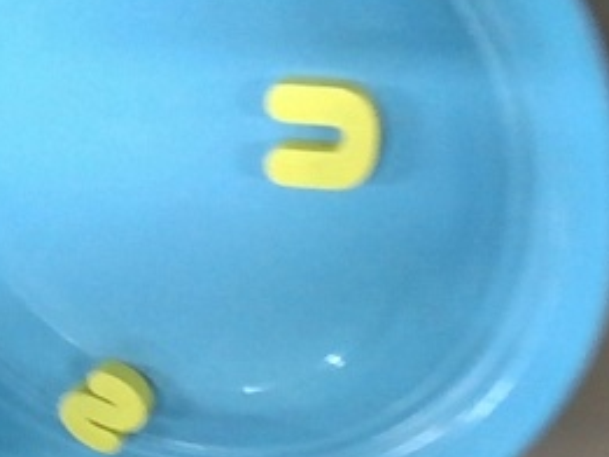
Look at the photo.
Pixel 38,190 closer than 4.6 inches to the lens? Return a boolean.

False

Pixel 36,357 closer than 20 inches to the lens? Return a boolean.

True

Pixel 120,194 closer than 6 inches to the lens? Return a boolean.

False

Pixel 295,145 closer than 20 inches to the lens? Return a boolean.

True

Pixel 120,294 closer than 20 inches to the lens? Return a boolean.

True

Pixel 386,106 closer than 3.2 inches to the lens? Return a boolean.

False

